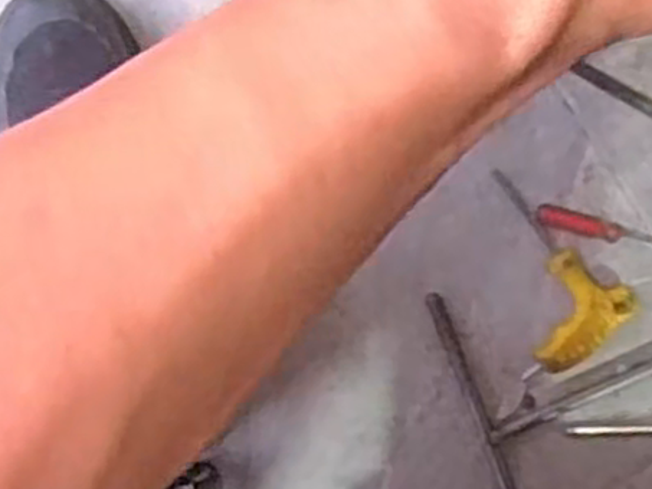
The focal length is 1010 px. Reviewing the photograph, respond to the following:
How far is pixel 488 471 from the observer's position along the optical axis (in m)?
0.660

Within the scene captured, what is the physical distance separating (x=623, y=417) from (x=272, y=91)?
539 mm

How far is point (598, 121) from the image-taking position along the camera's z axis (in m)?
0.652

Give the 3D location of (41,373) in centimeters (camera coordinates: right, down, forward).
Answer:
(-4.9, 2.2, 16.8)

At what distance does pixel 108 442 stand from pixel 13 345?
2.6 cm

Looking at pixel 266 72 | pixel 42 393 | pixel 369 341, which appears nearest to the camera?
pixel 42 393

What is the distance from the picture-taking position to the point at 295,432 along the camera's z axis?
0.635 meters

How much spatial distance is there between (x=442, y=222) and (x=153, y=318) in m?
0.463

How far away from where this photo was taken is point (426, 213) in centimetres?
62.6

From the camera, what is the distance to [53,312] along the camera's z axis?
17.1 cm

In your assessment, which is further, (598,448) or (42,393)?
(598,448)

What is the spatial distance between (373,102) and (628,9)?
0.214 ft

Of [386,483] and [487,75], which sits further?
[386,483]

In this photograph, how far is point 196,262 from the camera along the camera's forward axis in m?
0.184

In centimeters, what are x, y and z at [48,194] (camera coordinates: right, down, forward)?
(-5.1, -0.9, 17.9)

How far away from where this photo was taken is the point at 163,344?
182mm

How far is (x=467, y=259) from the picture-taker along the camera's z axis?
25.17 inches

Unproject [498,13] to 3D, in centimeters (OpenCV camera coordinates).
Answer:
(3.4, -4.7, 20.6)

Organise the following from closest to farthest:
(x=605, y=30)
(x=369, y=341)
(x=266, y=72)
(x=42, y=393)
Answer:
1. (x=42, y=393)
2. (x=266, y=72)
3. (x=605, y=30)
4. (x=369, y=341)

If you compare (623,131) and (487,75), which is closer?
(487,75)

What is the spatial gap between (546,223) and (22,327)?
20.35 inches

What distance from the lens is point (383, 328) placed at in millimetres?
638

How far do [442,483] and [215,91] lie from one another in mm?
509
